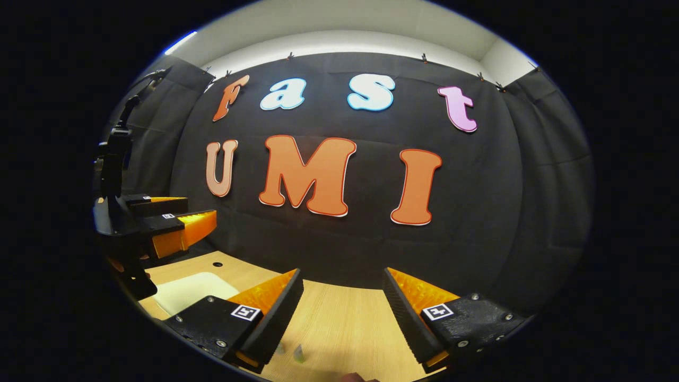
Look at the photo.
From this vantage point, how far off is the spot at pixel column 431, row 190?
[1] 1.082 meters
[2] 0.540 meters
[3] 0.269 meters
2
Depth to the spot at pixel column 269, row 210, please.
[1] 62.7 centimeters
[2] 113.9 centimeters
1
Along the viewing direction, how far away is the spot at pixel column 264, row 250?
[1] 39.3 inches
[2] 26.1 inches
2
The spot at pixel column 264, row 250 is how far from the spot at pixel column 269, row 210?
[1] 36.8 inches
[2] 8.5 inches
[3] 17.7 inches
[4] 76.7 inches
2
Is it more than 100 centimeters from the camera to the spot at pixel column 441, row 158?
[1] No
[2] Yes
1
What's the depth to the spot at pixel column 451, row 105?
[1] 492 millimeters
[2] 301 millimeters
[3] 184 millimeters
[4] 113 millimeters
1
